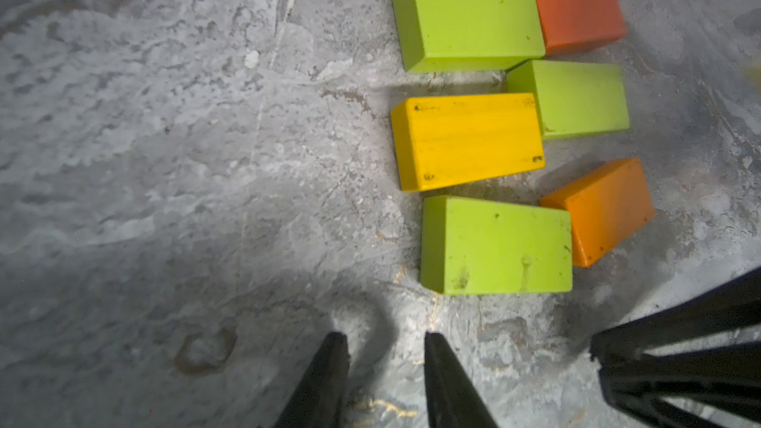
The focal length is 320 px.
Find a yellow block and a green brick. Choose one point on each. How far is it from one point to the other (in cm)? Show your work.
Yellow block: pixel (466, 138), depth ≈ 10.6 cm
Green brick: pixel (579, 91), depth ≈ 13.1 cm
Offset across the image ≈ 5.7 cm
Depth offset = 13.1 − 10.6 = 2.5 cm
Straight-line distance = √(offset across the image² + depth offset²) = √(5.7² + 2.5²) = 6.2 cm
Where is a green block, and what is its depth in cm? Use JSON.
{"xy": [466, 19], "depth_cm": 11.2}
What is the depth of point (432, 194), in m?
0.113
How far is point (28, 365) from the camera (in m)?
0.069
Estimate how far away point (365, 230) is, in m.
0.103
